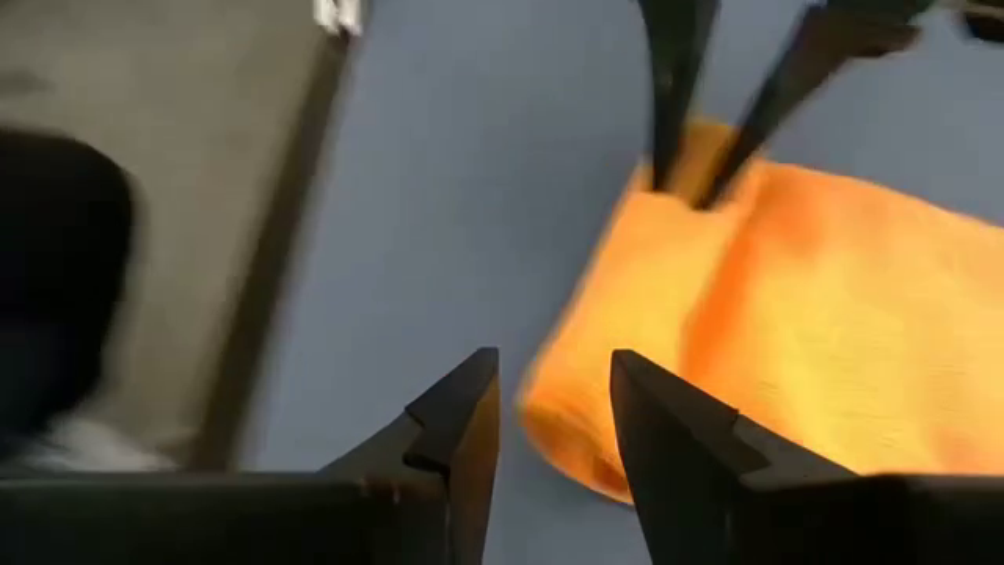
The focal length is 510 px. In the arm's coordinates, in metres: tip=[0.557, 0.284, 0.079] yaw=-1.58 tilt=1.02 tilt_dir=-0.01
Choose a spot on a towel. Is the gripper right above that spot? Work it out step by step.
Towel: at (816, 331)
Spot straight below the gripper: (532, 480)
Error right in the picture ~ 0.113 m
Error up in the picture ~ 0.056 m
Picture right, in the arm's axes = (cos(yaw), sin(yaw)) = (cos(-1.58), sin(-1.58)) = (-0.009, -1.000)
Picture up, in the arm's axes = (-sin(yaw), cos(yaw)) = (1.000, -0.009)
Move = error right * picture right + error up * picture up = 0.113 * (-0.009, -1.000) + 0.056 * (1.000, -0.009) = (0.055, -0.114) m
Target = tip + move = (0.557, 0.284) + (0.055, -0.114) = (0.612, 0.170) m
Length of the move = sqrt(0.055**2 + (-0.114)**2) = 0.127 m
Lined up (within 0.02 m)? 0.127 >= 0.02, so no
